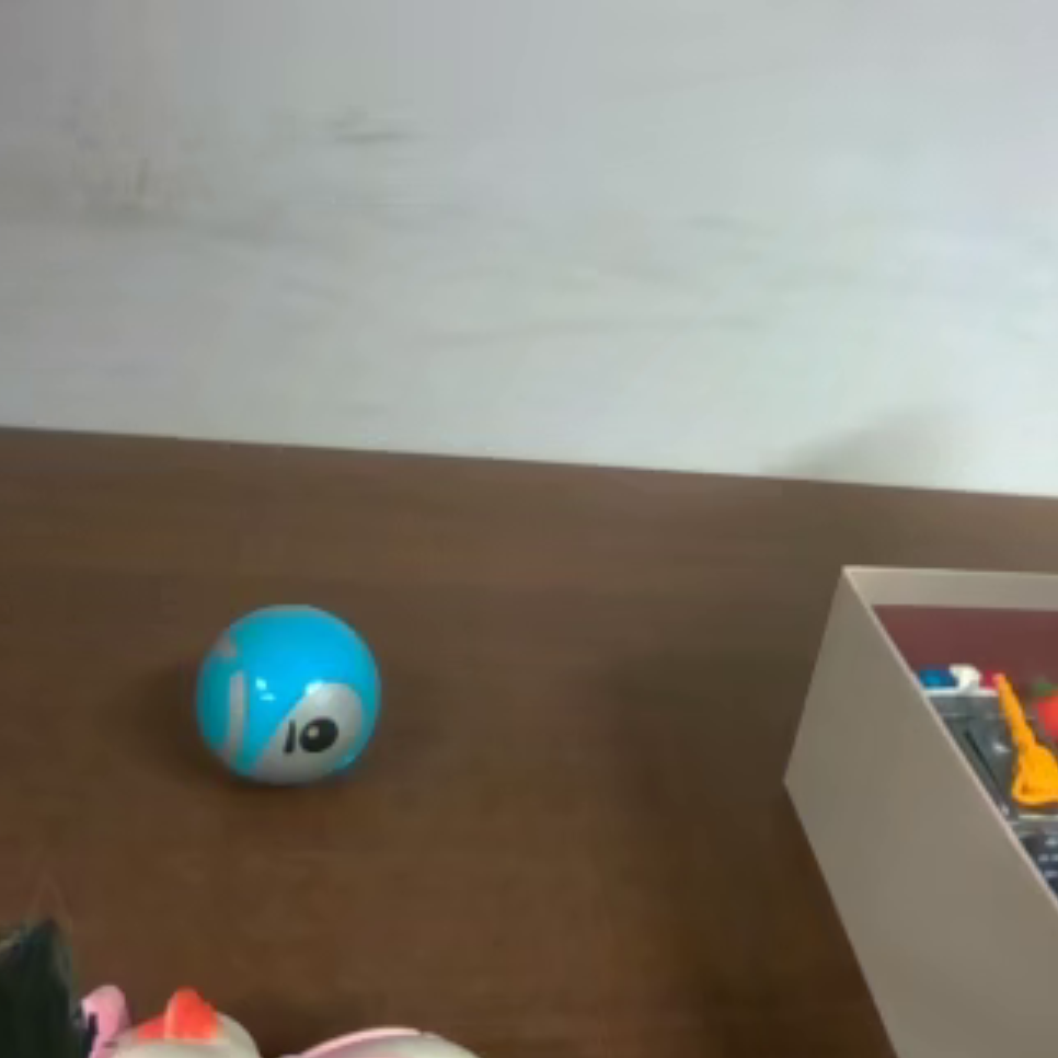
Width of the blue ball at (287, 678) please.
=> 5.6 centimetres
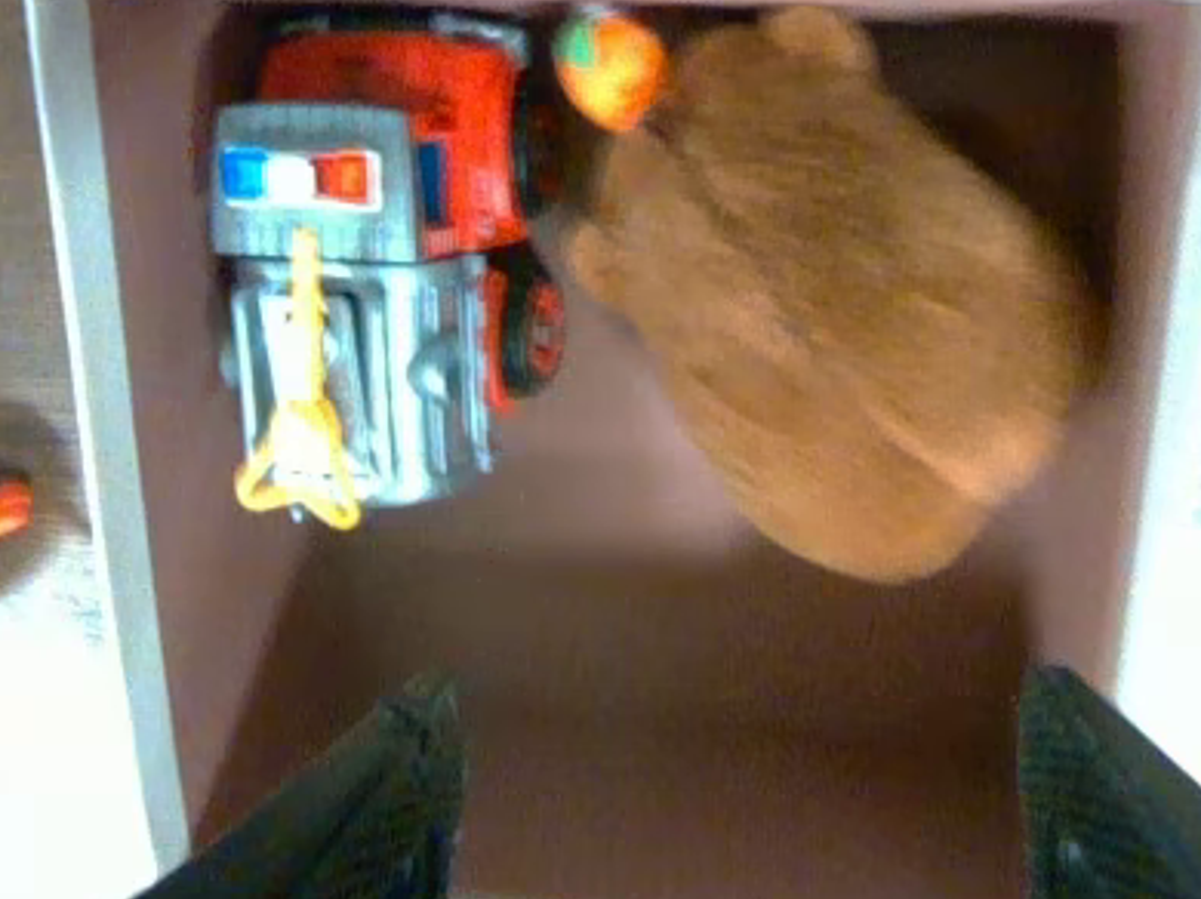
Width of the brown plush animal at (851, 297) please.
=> 9.5 centimetres
